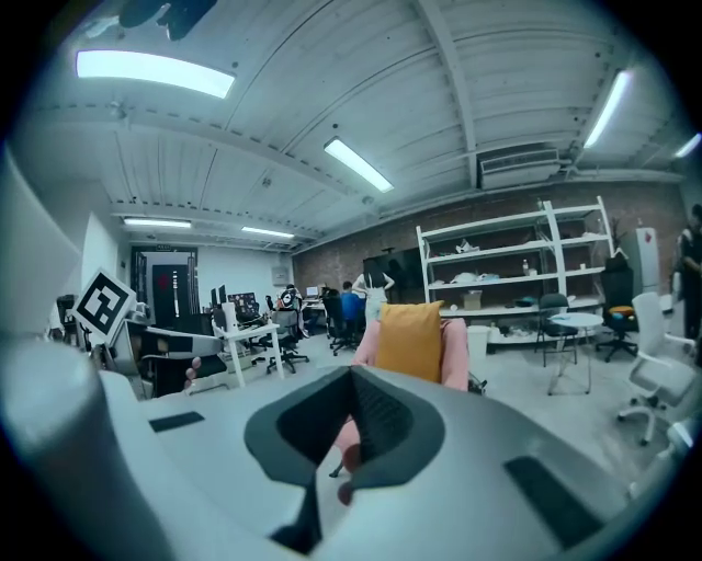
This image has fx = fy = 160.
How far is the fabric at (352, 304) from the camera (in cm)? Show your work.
Real size ≈ 47.3 cm
Endpoints: (352, 293), (352, 320)
Size in pixels = 320 - 293 = 27 px
Depth = focal length × real size / size in pixels = 160 × 47.3 / 27 = 280.3 cm
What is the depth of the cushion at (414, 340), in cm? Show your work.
Real size ≈ 33.2 cm
Endpoints: (379, 339), (441, 342)
Size in pixels = √((441 - 379)² + (342 - 339)²) = 62 px
Depth = focal length × real size / size in pixels = 160 × 33.2 / 62 = 85.7 cm
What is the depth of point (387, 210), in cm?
342.2
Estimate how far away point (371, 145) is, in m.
1.722
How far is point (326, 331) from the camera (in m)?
4.214
